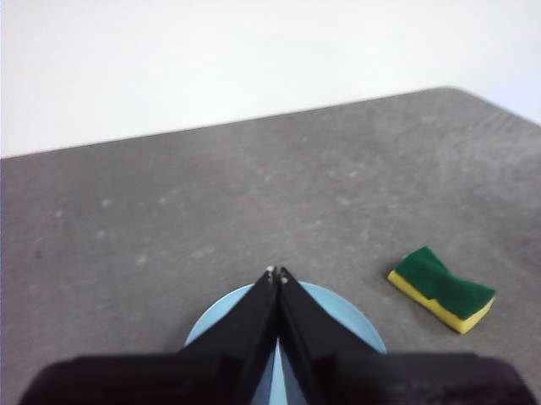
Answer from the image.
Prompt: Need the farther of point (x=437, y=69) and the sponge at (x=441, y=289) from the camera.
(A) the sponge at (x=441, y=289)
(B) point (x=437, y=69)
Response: B

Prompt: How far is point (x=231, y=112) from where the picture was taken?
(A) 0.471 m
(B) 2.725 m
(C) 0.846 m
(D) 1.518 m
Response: C

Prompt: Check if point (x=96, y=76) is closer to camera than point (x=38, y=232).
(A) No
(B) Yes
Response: A

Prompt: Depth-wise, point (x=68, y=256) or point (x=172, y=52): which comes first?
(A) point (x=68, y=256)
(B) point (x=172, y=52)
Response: A

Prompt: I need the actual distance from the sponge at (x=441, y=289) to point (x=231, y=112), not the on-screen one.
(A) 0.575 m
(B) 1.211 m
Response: A

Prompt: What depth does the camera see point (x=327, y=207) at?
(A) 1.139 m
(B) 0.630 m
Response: B

